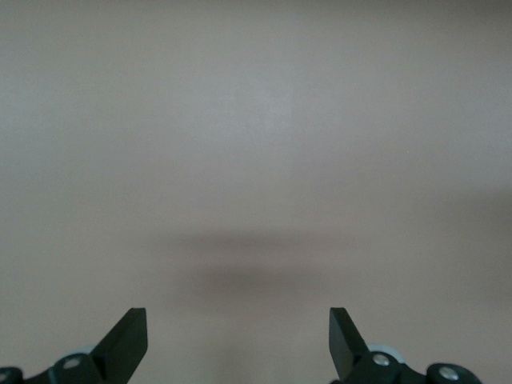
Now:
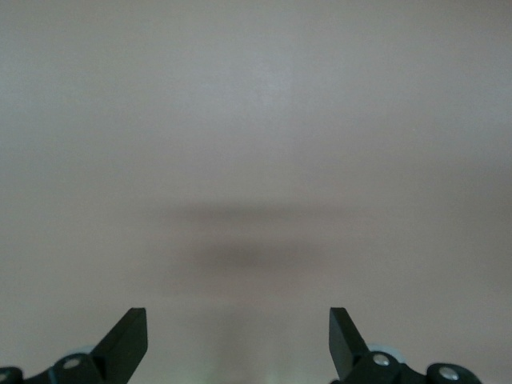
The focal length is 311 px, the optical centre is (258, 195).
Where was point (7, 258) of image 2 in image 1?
[14, 274]
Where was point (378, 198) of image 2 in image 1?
[375, 217]
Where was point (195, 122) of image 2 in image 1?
[201, 144]
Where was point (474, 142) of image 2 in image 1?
[466, 164]
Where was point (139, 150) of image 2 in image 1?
[147, 170]
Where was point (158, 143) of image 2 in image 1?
[165, 164]
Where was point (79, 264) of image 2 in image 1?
[84, 281]
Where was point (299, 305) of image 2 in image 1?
[300, 324]
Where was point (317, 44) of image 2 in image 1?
[315, 73]
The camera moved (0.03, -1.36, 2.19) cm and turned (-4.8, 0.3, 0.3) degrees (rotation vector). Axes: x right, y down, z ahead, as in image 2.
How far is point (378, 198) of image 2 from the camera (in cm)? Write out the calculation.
Same point in image 1: (375, 217)
Lens distortion: small
Corrected for the turn = (375, 217) rotated by (4.8, -0.3, -0.3) degrees = (373, 190)
Shift in y = 190 - 198 = -8 px, too small to triangulate
Estimated depth ≈ 57.2 cm
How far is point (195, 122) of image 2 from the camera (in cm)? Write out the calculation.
Same point in image 1: (201, 144)
Lens distortion: small
Corrected for the turn = (201, 144) rotated by (4.8, -0.3, -0.3) degrees = (198, 117)
Shift in y = 117 - 122 = -5 px, too small to triangulate
Estimated depth ≈ 54.8 cm
